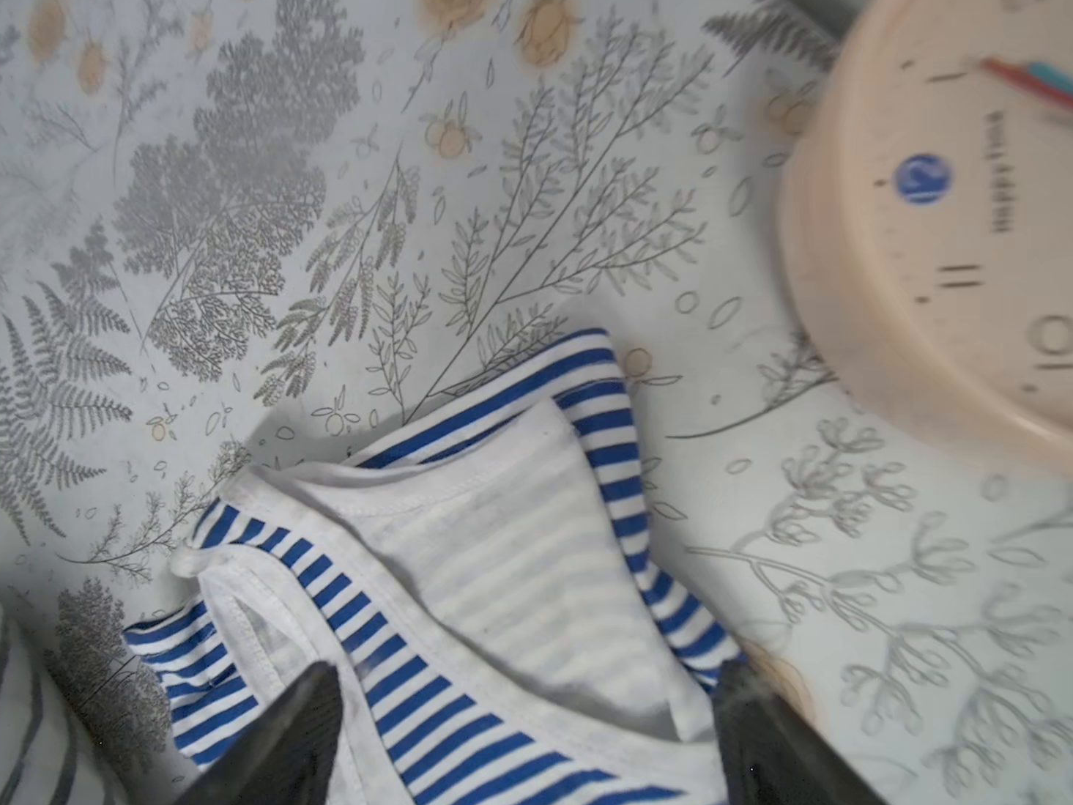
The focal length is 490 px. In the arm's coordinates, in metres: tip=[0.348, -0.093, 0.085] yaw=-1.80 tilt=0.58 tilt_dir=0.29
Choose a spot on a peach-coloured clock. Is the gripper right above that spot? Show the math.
Peach-coloured clock: at (1018, 234)
Going straight down, the gripper lands at: (588, 596)
Gap right in the picture ≈ 0.093 m
Gap up in the picture ≈ 0.085 m
Picture right, in the arm's axes = (cos(yaw), sin(yaw)) = (cos(-1.80), sin(-1.80)) = (-0.227, -0.974)
Picture up, in the arm's axes = (-sin(yaw), cos(yaw)) = (0.974, -0.227)
Move = gap right × picture right + gap up × picture up = 0.093 × (-0.227, -0.974) + 0.085 × (0.974, -0.227) = (0.062, -0.110) m
Target = tip + move = (0.348, -0.093) + (0.062, -0.110) = (0.410, -0.203) m
Distance to move = √(0.062² + (-0.110)²) = 0.126 m
Lined up (within 0.02 m)? 0.126 ≥ 0.02, so no
